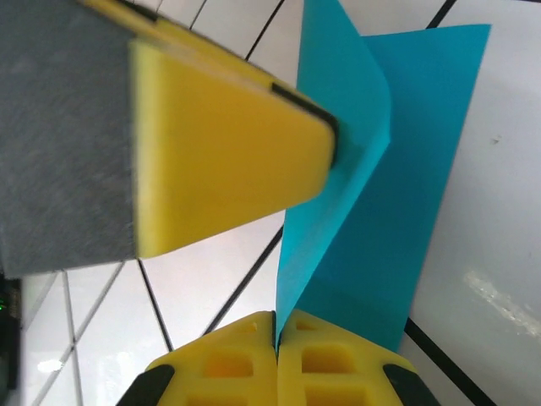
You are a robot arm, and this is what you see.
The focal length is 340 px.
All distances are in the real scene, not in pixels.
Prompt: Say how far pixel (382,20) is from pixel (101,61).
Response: 126 millimeters

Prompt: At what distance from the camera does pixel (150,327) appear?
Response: 192 millimeters

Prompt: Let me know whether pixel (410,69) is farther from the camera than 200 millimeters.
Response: No

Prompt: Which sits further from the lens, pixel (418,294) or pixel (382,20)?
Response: Pixel (382,20)

